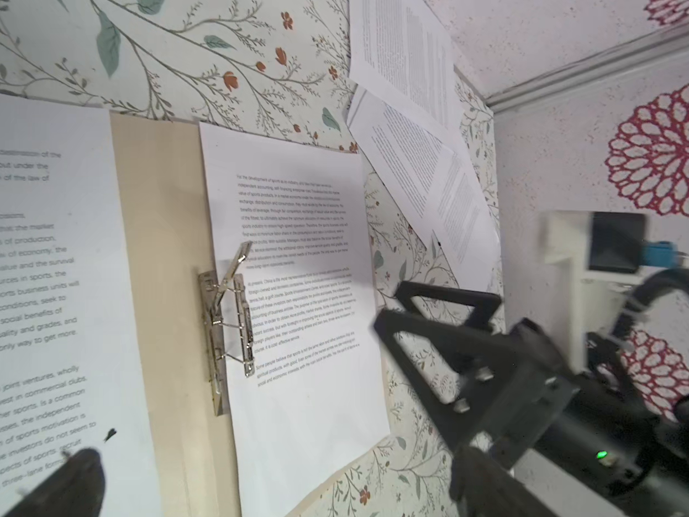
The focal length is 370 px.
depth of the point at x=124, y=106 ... 22.7 centimetres
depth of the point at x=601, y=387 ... 24.7 centimetres
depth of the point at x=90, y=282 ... 20.0 centimetres
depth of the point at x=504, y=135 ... 89.6 centimetres
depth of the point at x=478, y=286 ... 69.8 centimetres
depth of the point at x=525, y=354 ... 20.2 centimetres
